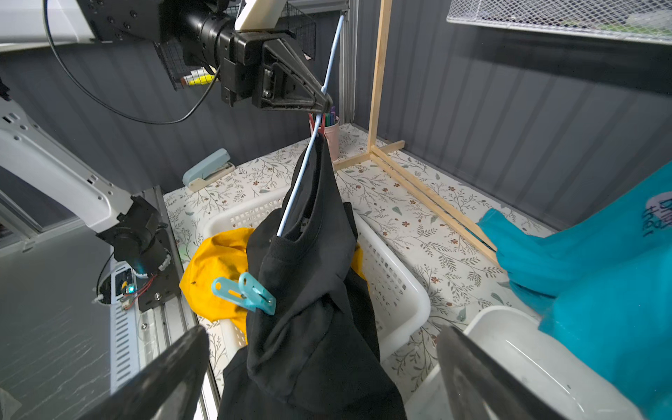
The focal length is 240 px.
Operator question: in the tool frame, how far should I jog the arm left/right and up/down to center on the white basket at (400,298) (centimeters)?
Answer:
right by 11.4cm, down by 19.6cm
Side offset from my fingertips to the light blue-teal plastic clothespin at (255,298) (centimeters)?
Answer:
left by 6.0cm
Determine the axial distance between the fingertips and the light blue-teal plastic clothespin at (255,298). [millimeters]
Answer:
about 82mm
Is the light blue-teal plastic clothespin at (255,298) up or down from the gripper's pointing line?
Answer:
down
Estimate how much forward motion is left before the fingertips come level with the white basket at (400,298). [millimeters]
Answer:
about 207mm
